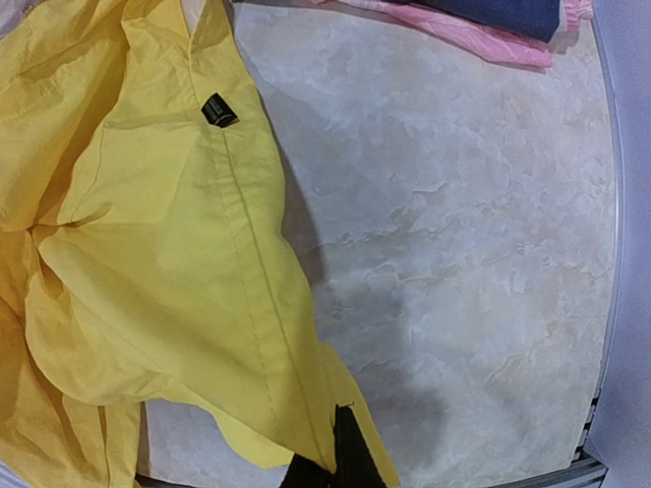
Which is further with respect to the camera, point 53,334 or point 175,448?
point 175,448

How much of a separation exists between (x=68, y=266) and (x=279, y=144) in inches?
6.37

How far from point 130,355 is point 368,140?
20.7cm

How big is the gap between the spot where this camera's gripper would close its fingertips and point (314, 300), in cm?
14.0

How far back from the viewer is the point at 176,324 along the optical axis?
15.8cm

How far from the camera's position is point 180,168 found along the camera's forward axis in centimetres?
19.2

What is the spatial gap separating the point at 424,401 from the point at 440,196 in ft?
0.50

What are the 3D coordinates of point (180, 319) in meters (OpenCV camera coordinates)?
(-0.073, 0.038, 0.160)

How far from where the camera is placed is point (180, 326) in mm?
157

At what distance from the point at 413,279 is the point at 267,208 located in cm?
11.5

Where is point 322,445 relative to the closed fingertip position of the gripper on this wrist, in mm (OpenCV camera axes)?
(-2, -6, -22)

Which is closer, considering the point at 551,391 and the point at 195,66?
the point at 195,66

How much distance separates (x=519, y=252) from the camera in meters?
0.24

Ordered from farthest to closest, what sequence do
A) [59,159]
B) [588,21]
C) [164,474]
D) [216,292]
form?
[588,21] > [164,474] > [59,159] > [216,292]

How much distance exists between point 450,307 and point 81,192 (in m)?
0.27

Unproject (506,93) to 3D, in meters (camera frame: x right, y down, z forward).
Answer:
(0.146, -0.122, 0.240)

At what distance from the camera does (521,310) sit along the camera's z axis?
240 millimetres

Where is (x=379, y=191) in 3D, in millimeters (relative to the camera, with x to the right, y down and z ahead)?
(36, -35, 234)

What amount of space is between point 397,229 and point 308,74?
0.13 m

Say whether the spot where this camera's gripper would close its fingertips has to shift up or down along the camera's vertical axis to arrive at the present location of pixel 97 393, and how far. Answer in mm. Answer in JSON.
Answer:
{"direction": "down", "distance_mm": 49}

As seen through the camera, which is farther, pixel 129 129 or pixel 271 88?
pixel 271 88

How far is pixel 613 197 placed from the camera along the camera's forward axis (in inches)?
9.69

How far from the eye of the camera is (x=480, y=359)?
0.24 m

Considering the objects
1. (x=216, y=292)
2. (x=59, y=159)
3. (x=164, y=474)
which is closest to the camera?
(x=216, y=292)

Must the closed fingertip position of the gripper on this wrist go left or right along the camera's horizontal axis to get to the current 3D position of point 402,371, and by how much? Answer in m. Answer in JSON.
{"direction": "right", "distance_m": 0.053}

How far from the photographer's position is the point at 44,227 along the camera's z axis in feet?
0.65

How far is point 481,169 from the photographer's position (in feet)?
0.78
